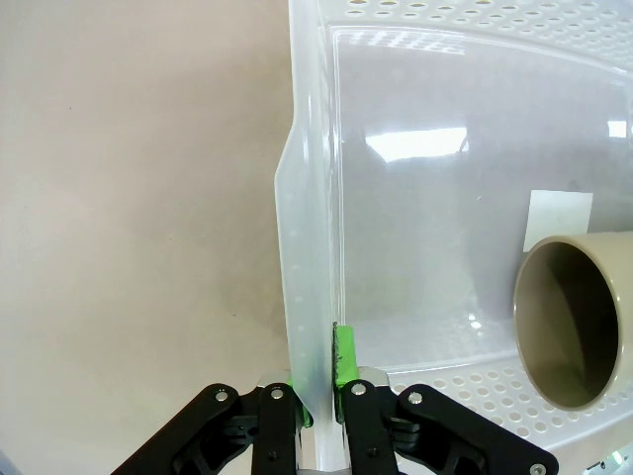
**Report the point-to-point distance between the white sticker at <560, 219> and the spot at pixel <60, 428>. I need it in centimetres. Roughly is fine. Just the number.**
40

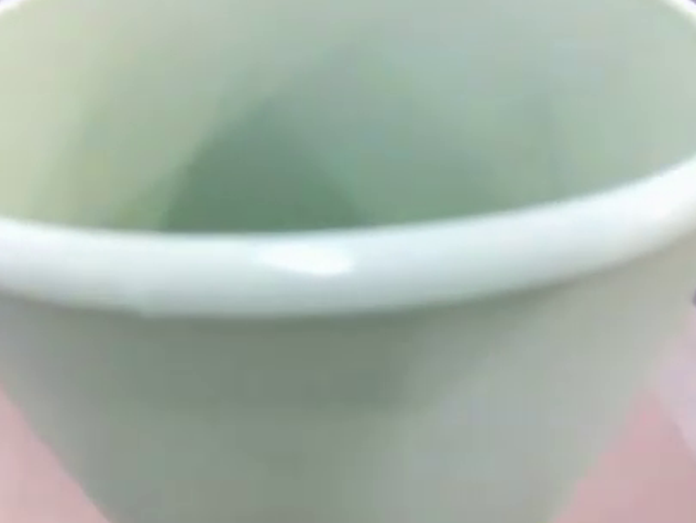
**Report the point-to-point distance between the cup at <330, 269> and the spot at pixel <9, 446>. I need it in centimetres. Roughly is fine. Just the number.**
42

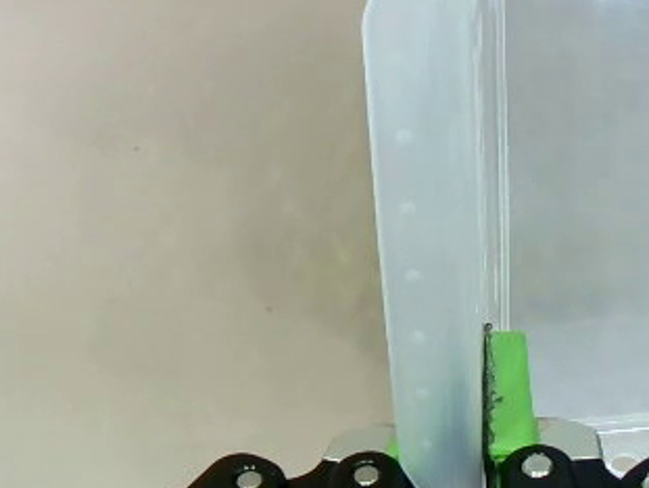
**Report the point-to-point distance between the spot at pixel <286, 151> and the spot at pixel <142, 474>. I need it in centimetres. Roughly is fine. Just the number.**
12

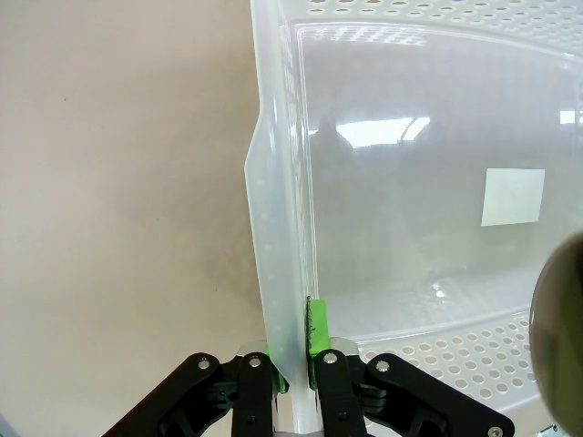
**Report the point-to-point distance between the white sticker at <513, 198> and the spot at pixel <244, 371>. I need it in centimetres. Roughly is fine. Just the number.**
17

